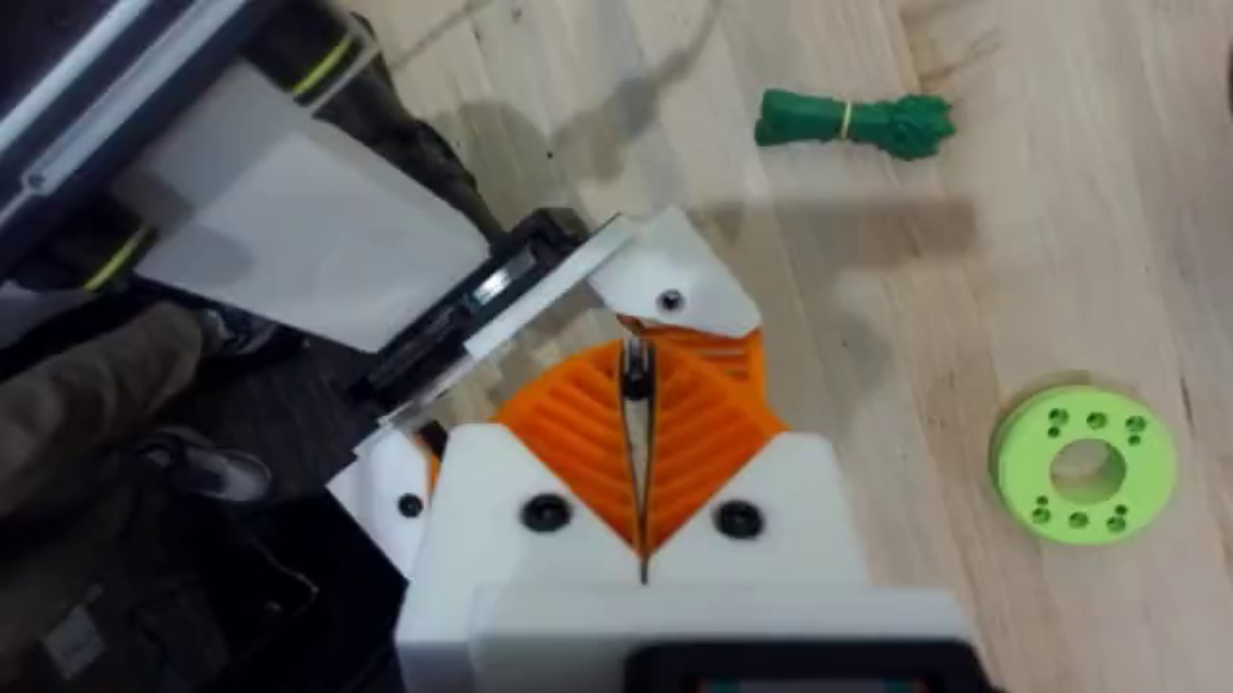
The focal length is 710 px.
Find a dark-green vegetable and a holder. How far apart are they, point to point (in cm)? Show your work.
Dark-green vegetable: pixel (860, 122), depth ≈ 37.4 cm
Holder: pixel (1147, 468), depth ≈ 37.9 cm
Difference across the image ≈ 24.3 cm
Depth difference = 37.9 - 37.4 = 0.5 cm
Straight-line distance = √(difference across the image² + depth difference²) = √(24.3² + 0.5²) = 24.3 cm
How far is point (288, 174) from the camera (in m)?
0.17
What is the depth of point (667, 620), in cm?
9.9
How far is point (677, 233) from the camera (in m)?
0.24
